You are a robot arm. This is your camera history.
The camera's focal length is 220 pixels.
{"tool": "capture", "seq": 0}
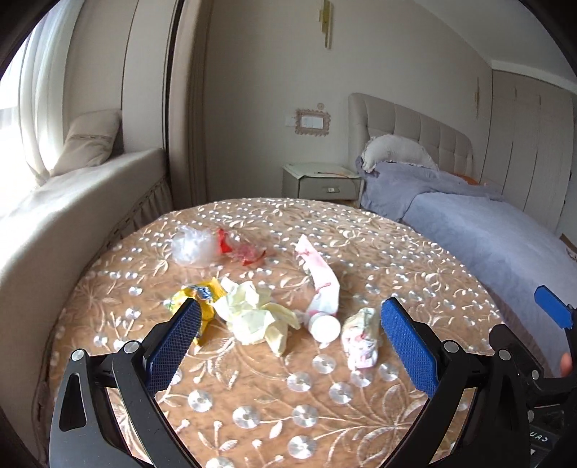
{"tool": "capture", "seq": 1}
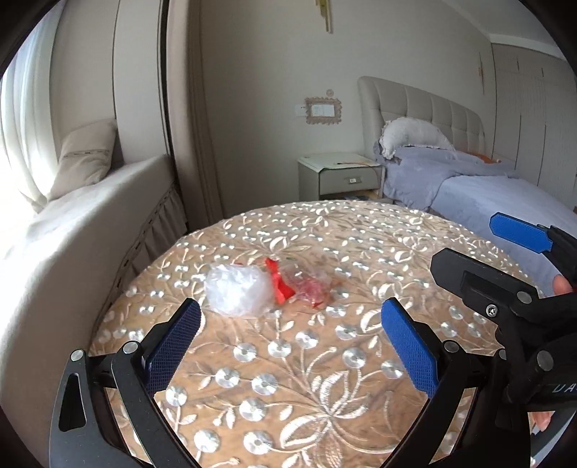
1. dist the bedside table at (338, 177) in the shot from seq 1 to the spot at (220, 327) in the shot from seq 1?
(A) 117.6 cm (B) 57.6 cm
A
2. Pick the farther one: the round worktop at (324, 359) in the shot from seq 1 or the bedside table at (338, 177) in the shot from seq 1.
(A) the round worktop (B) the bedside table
B
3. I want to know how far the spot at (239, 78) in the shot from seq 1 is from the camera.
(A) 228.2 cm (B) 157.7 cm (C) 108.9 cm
C
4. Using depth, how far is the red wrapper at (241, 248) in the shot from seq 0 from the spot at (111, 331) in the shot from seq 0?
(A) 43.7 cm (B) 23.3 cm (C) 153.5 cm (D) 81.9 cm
B
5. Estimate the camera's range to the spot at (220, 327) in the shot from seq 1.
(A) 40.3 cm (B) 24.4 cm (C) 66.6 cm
B
